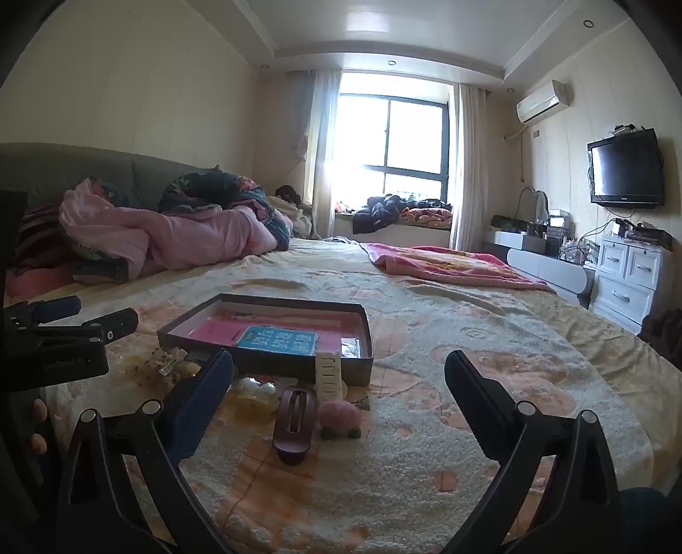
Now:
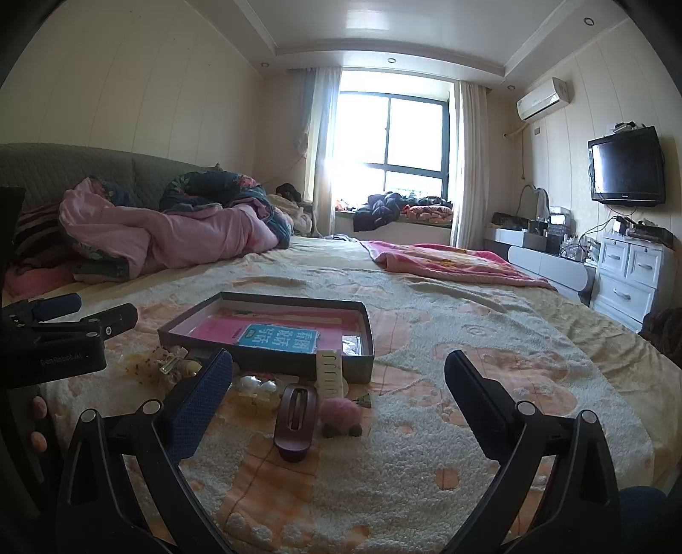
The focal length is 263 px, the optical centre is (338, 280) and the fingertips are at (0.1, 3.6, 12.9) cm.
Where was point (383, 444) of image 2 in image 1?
[382, 446]
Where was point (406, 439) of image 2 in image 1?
[405, 441]
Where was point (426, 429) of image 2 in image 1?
[425, 431]
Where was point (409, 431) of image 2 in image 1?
[408, 433]
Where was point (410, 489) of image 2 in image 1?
[409, 491]
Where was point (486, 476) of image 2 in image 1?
[485, 478]
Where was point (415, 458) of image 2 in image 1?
[414, 460]
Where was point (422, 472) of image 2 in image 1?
[421, 475]
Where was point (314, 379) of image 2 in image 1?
[313, 381]
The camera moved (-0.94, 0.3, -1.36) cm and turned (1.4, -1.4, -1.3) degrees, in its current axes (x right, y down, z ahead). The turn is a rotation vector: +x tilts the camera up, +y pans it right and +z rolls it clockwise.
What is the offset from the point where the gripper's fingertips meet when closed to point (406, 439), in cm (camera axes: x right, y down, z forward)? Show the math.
In image 1: (405, 441)
Lens distortion: too large to triangulate
Depth ≈ 20.5 cm
Right of the camera ≈ 6.4 cm
Down from the camera ≈ 14.8 cm
Offset = (right, down, depth) − fingertips = (6.4, 14.8, 20.5) − (0.1, 3.6, 12.9) = (6.3, 11.2, 7.6) cm
Is that point where the fingertips would close? no
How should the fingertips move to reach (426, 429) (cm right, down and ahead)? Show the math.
In image 1: (425, 431)
Lens distortion: noticeable, but triangulation still works here
Corrected for the turn = (425, 431) rotated by (-1.4, 1.4, 1.3) degrees = (430, 443)
Shift in y = 443 − 429 = 14 px
Pixels from centre = 443 − 280 = 163 px
Depth = (focal length × move down − pixels from centre × move ahead) ÷ shift = (263 × 0.3 − 163 × (-1.36)) ÷ 14 = (78.9 − (-221.68)) ÷ 14 = 300.58 ÷ 14 = 21.5 cm
Right of the camera ≈ 8.6 cm
Down from the camera ≈ 14.5 cm
Offset = (right, down, depth) − fingertips = (8.6, 14.5, 21.5) − (0.1, 3.6, 12.9) = (8.5, 10.9, 8.6) cm
Is that point where the fingertips would close? no
